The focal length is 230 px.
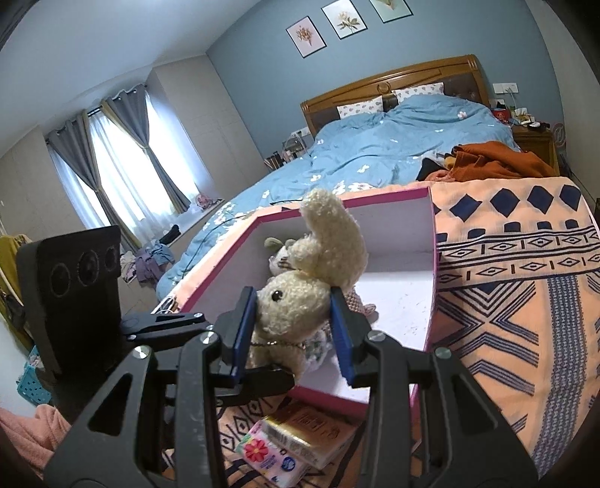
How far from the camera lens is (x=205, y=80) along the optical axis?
229.5 cm

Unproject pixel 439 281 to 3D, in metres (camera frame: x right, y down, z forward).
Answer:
(0.188, 0.058, 0.244)

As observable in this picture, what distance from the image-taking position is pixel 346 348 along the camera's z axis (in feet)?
0.244

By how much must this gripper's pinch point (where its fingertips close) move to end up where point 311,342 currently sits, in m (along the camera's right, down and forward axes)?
(0.020, 0.069, 0.081)

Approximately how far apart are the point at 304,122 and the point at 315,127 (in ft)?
0.677

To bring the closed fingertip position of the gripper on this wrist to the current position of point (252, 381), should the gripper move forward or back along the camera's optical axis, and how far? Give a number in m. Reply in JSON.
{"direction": "back", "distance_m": 0.036}

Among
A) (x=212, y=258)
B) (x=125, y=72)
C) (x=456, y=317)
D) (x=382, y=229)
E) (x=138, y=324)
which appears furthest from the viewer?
(x=125, y=72)

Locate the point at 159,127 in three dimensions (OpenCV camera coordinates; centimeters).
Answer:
(-156.1, -128.6, 220.8)

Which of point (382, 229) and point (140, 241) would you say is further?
point (140, 241)

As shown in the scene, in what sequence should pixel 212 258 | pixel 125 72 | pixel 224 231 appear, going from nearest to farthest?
1. pixel 212 258
2. pixel 224 231
3. pixel 125 72

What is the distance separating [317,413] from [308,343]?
0.246 feet

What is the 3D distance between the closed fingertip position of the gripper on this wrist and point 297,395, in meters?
0.114

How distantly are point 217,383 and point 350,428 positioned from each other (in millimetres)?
186

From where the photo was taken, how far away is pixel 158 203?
7.637 feet

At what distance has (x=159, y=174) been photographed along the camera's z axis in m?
2.231

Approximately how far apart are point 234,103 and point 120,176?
1.702 metres

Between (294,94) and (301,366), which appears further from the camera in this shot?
(294,94)

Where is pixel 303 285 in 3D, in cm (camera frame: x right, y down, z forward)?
(0.6, 2.4, 11.1)

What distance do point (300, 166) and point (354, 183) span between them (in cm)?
87.7

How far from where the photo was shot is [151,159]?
2150 mm

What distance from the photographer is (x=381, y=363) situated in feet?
0.202

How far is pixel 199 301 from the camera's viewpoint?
30.2cm

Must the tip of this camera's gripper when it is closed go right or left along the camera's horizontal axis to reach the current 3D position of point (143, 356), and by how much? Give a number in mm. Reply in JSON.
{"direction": "left", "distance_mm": 52}

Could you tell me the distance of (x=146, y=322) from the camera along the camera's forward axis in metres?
0.140

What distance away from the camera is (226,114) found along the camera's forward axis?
2.554 meters

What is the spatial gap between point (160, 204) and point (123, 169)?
621 millimetres
